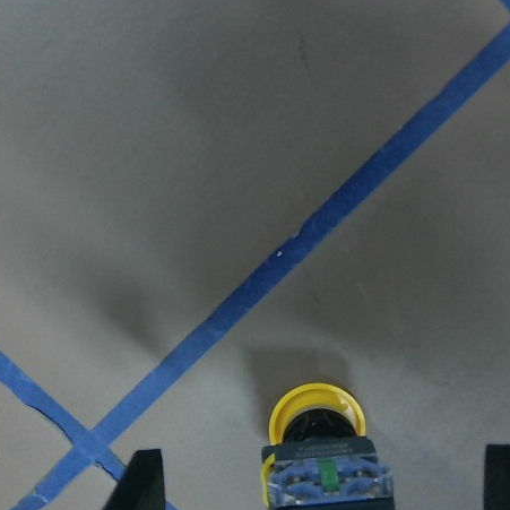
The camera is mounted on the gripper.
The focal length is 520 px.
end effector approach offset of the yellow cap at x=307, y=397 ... 0.05m
